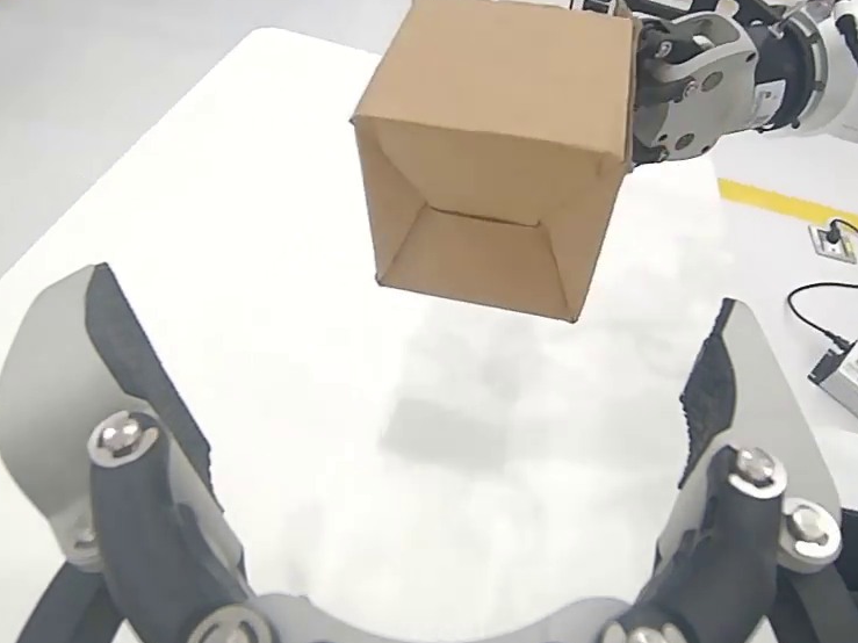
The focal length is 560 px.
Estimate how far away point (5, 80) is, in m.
1.53
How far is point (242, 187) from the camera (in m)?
0.51
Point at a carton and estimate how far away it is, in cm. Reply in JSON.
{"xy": [492, 118], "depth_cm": 15.9}
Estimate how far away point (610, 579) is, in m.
0.34
